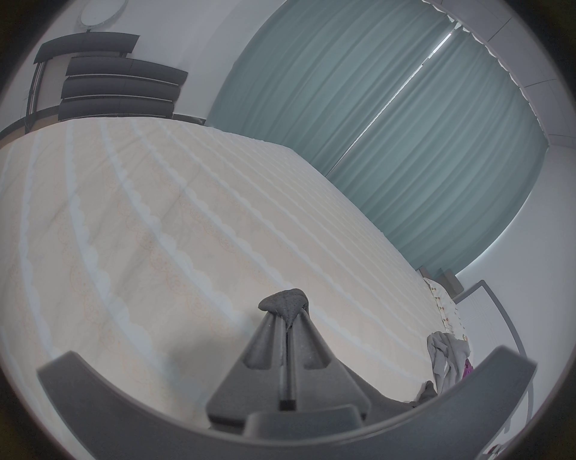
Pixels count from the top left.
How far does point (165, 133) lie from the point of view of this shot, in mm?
268
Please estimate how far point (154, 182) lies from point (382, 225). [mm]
1527
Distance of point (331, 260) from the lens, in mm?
315
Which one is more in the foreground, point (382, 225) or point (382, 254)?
point (382, 254)
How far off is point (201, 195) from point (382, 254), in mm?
693
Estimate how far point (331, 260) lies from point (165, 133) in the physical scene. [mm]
479
